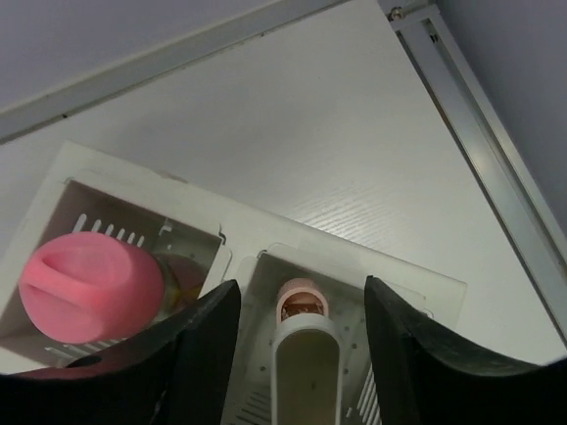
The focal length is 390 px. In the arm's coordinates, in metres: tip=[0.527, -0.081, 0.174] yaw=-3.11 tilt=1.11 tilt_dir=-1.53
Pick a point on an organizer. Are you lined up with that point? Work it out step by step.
Organizer: pixel (94, 191)
Spot straight below the gripper: (302, 289)
Error right in the picture ≈ -0.093 m
Error up in the picture ≈ 0.044 m
Picture right, in the arm's axes = (cos(yaw), sin(yaw)) = (cos(-3.11), sin(-3.11)) = (-1.000, -0.032)
Picture up, in the arm's axes = (-sin(yaw), cos(yaw)) = (0.032, -1.000)
Move = error right * picture right + error up * picture up = -0.093 * (-1.000, -0.032) + 0.044 * (0.032, -1.000) = (0.094, -0.041) m
Goal = tip + move = (0.527, -0.081) + (0.094, -0.041) = (0.621, -0.122) m
Length of the move = sqrt(0.094^2 + (-0.041)^2) = 0.103 m
Lined up (within 0.02 m)? 0.103 >= 0.02, so no
